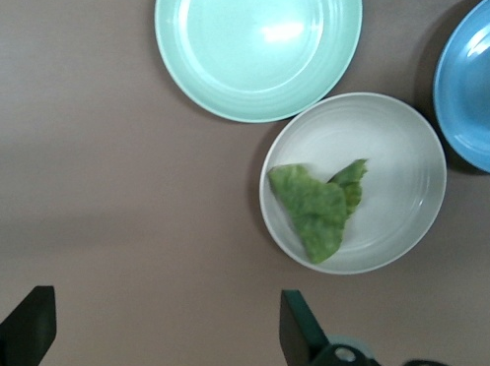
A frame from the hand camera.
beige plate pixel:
(406, 169)
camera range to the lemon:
not in view
